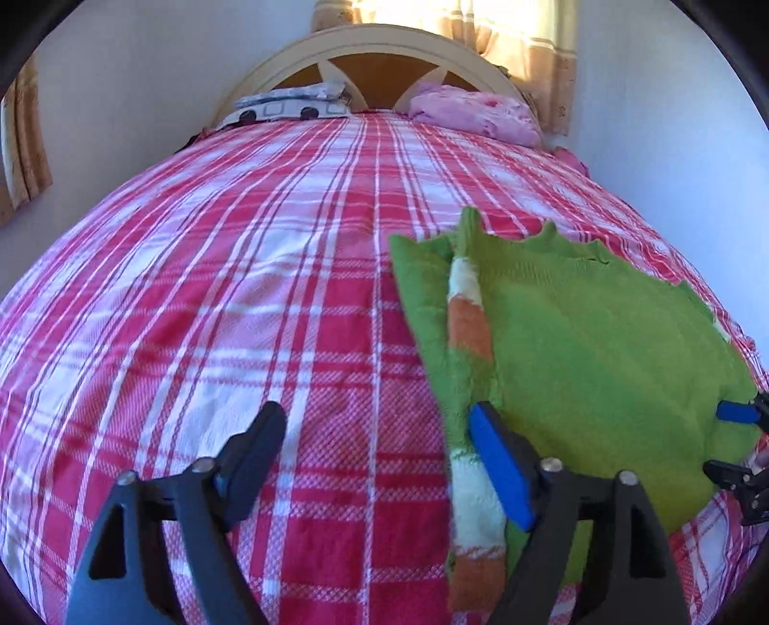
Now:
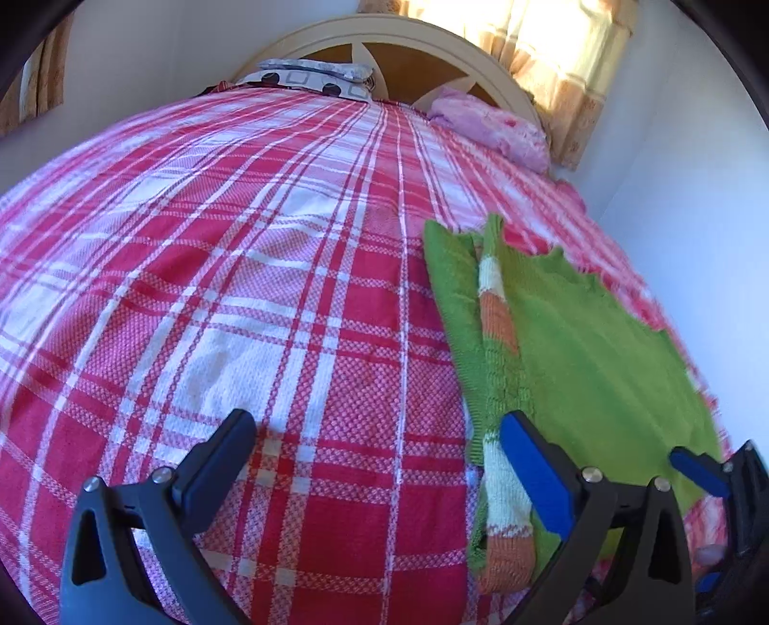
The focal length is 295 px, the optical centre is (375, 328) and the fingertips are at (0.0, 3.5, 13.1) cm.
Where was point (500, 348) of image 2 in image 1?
[466, 358]
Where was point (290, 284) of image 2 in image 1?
[267, 328]
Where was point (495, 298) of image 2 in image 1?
[464, 303]
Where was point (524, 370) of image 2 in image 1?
[496, 377]
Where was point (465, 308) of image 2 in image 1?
[433, 321]
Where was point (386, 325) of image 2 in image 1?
[358, 350]
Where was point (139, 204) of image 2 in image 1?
[135, 277]
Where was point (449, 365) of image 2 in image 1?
[425, 379]
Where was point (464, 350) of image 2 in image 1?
[433, 365]
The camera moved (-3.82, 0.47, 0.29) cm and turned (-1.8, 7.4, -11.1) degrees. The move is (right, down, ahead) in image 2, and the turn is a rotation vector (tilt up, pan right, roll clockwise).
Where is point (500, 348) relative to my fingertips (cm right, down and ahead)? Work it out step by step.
Same point in image 1: (466, 358)
Lens distortion: small
Without the rotation = (466, 358) rotated by (1.8, -7.4, 11.1) degrees = (419, 361)
Shift in x = 419 - 500 = -81 px
Pixels from centre = 419 - 375 = 44 px
Depth = (focal length · move right - pixels from centre · move ahead) / shift = (295 · (-3.82) - 44 · 0.29) / (-81) = (-1126.9 - 12.76) / (-81) = -1139.66 / (-81) = 14.1 cm
Right of the camera ≈ 6.4 cm
Down from the camera ≈ 1.0 cm
Offset = (right, down, depth) - fingertips = (6.4, 1.0, 14.1) - (0.0, 3.5, 13.1) = (6.4, -2.5, 1.0) cm
If I closed now, would that point be between the fingertips? no
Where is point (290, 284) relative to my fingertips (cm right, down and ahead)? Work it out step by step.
Same point in image 1: (267, 328)
Lens distortion: small
Without the rotation = (267, 328) rotated by (1.8, -7.4, 11.1) degrees = (225, 293)
Shift in x = 225 - 290 = -65 px
Pixels from centre = 225 - 375 = -150 px
Depth = (focal length · move right - pixels from centre · move ahead) / shift = (295 · (-3.82) - (-150) · 0.29) / (-65) = (-1126.9 - (-43.5)) / (-65) = -1083.4 / (-65) = 16.7 cm
Right of the camera ≈ -5.0 cm
Down from the camera ≈ -2.6 cm
Offset = (right, down, depth) - fingertips = (-5.0, -2.6, 16.7) - (0.0, 3.5, 13.1) = (-5.0, -6.1, 3.6) cm
If I closed now, would that point be between the fingertips? no
